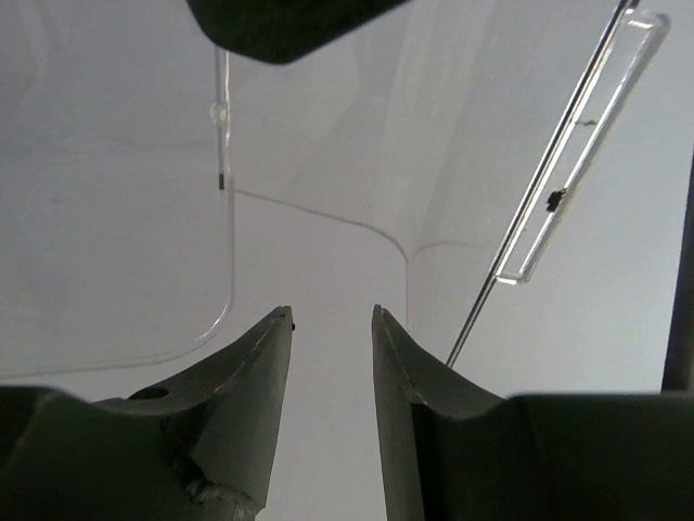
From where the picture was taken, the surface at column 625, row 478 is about 3 centimetres away.
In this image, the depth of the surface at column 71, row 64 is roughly 25 centimetres.
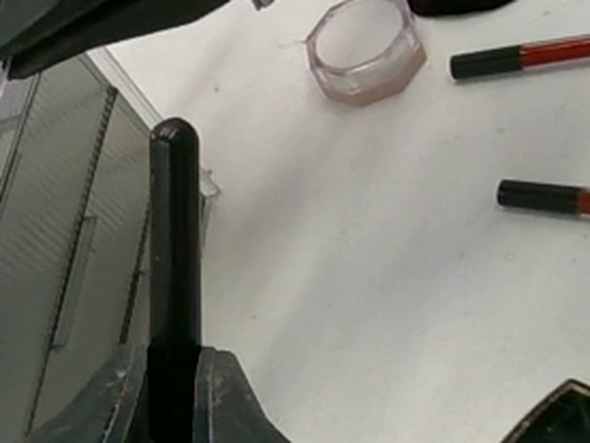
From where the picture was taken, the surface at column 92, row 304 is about 42 centimetres away.
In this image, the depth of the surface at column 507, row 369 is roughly 38 centimetres.
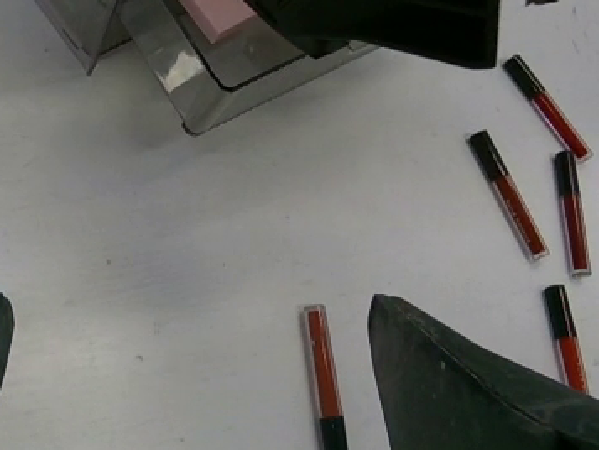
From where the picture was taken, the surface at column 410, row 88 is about 52 centimetres away.
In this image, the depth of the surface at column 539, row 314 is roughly 50 centimetres.
